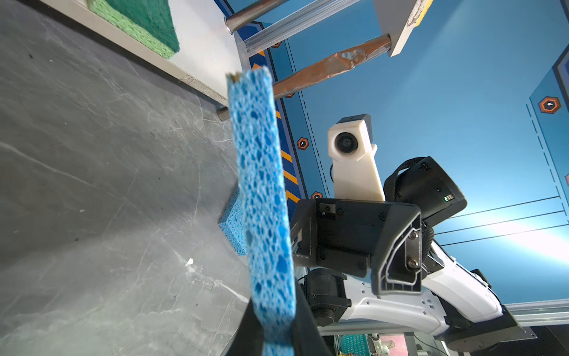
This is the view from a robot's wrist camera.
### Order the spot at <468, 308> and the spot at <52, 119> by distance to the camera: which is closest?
Between the spot at <52, 119> and the spot at <468, 308>, the nearer to the camera turns out to be the spot at <52, 119>.

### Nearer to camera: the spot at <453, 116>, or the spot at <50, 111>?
Between the spot at <453, 116> and the spot at <50, 111>, the one more in the foreground is the spot at <50, 111>.

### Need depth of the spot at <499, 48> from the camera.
The z-distance from the camera to the spot at <499, 48> is 57.8 cm.

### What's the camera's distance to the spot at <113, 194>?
The distance from the camera to the spot at <113, 194> is 18.6 cm.

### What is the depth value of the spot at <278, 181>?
The spot at <278, 181> appears at a camera distance of 6.2 cm.

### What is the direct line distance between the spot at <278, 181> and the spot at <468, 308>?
Taking depth into account, the spot at <278, 181> and the spot at <468, 308> are 44.9 cm apart.

